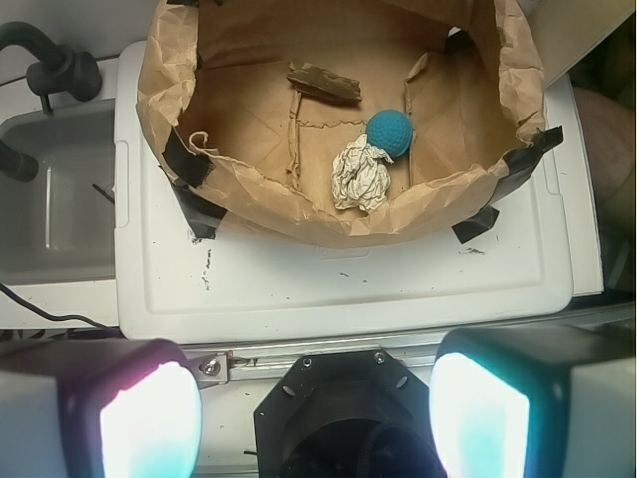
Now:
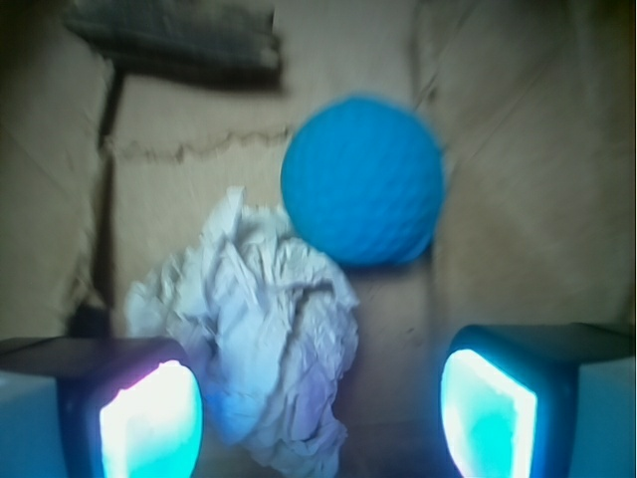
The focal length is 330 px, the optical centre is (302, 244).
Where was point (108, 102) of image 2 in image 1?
[296, 106]
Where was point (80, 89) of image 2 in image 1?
[285, 100]
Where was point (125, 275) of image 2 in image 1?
[304, 165]
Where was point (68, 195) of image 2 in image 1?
[281, 138]
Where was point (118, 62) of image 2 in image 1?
[302, 92]
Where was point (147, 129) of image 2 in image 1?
[311, 117]
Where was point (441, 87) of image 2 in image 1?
[412, 110]
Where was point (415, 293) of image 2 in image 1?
[403, 172]
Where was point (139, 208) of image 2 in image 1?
[309, 144]
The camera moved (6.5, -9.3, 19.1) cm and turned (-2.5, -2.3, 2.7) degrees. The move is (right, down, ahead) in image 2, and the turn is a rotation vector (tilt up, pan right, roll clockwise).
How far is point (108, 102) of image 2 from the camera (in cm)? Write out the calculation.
In image 1: (296, 106)
Lens distortion: too large to triangulate
Depth ≈ 10.5 cm
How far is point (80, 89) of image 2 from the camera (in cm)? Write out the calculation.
In image 1: (285, 100)
Lens distortion: too large to triangulate
Depth ≈ 10.6 cm
